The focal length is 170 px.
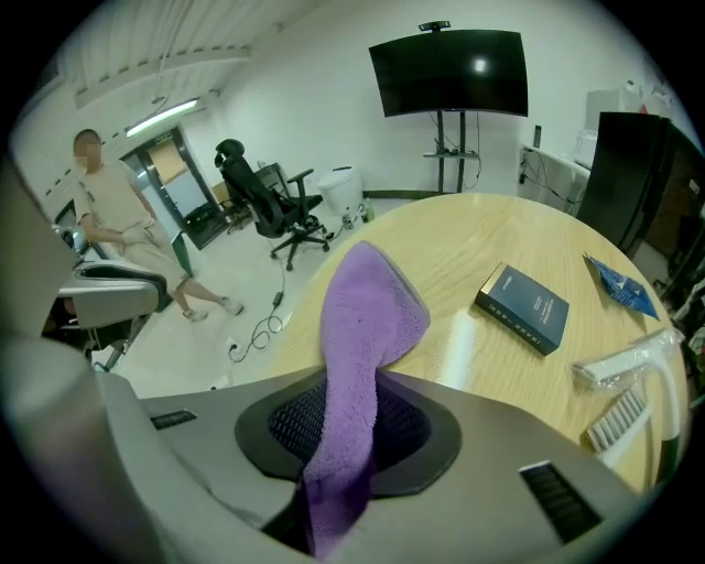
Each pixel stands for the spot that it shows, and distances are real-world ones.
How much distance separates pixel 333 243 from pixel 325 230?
15.83 inches

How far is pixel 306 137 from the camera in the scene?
2.74 meters

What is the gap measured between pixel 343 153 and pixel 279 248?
228.6cm

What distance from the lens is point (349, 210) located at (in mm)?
2809

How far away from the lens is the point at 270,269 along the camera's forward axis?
215.5 centimetres

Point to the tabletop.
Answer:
(485, 243)

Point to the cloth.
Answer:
(369, 310)

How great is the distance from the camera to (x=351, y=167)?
2.64 meters

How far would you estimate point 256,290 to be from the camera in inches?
76.43

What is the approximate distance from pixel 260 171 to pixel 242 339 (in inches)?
163.92

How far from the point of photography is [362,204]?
290.8cm

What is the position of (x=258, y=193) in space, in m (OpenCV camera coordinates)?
(-0.804, -0.880, 1.345)

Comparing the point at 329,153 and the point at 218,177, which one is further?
the point at 218,177

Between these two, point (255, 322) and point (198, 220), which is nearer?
point (255, 322)

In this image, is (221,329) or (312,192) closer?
(221,329)

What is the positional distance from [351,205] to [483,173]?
2260 mm

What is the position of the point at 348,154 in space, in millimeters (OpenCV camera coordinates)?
(91, -2523, 2690)

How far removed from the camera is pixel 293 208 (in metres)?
1.57

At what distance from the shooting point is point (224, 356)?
140.2 cm
